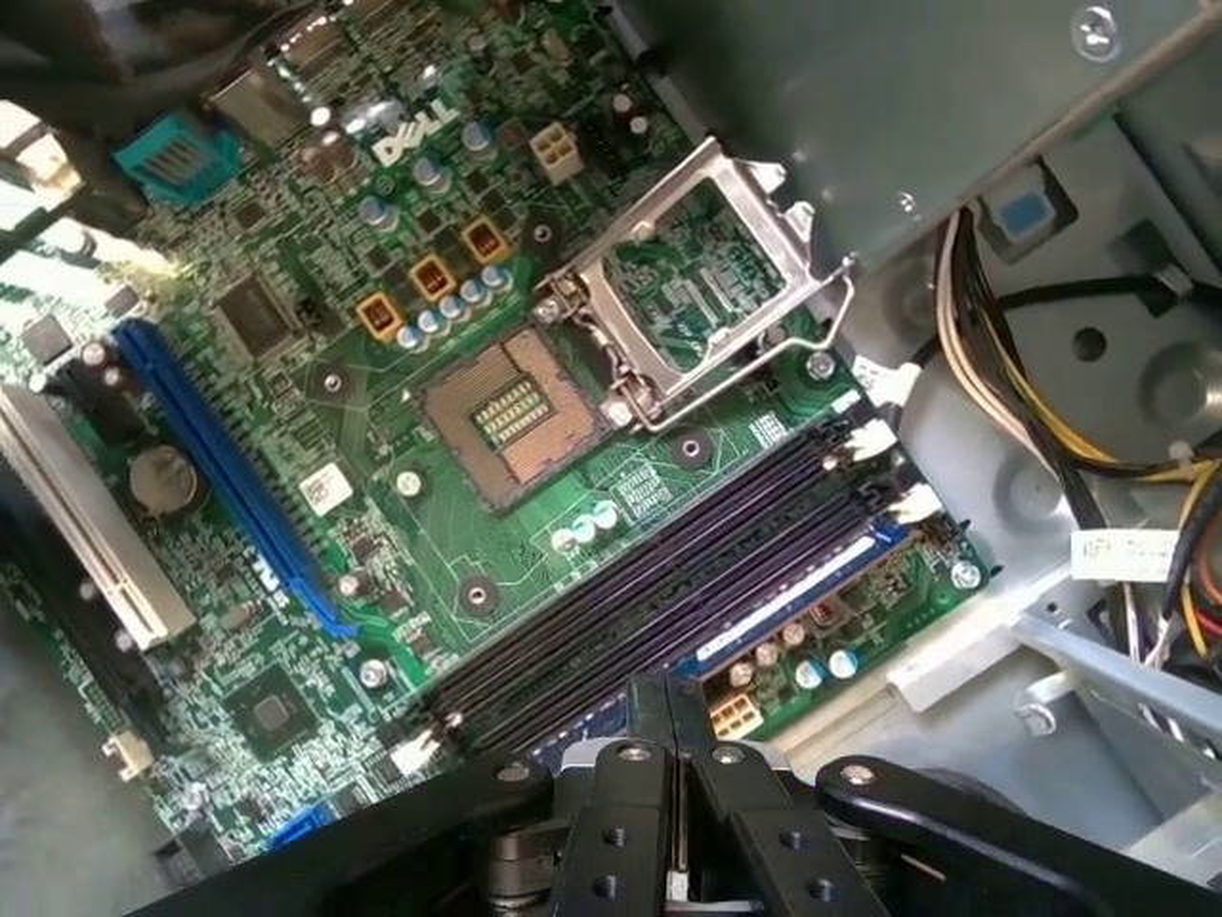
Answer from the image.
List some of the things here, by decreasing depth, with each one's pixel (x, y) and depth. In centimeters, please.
1. green computer motherboard: [358, 325], 22.1 cm
2. black and yellow cable: [1188, 606], 18.4 cm

